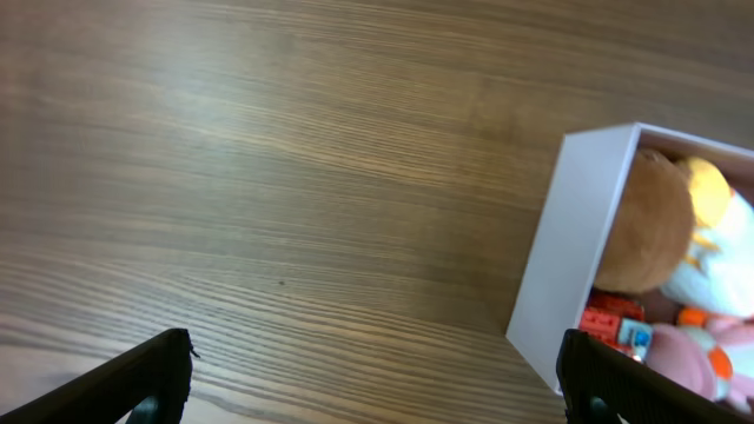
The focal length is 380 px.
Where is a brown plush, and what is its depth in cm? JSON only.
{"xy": [653, 224], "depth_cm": 25.8}
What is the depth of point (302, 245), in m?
0.336
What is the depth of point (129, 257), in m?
0.332
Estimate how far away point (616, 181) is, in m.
0.248
